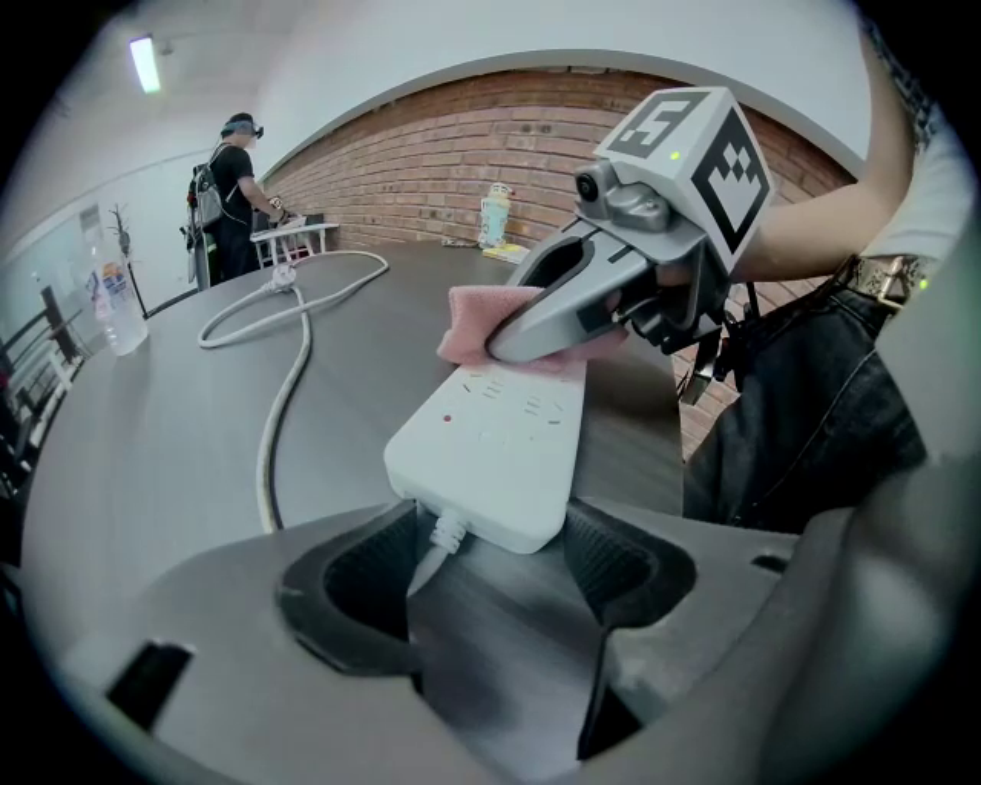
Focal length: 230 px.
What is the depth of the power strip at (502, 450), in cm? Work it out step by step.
Real size ≈ 8.7 cm
Edges: (393, 437), (574, 460)
Size in the image = √((574 - 393)² + (460 - 437)²) = 182 px
Distance = focal length · real size / size in the image = 230 · 8.7 / 182 = 11.0 cm
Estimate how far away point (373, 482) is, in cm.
11.2
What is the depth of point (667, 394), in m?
0.23
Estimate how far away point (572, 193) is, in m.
0.59
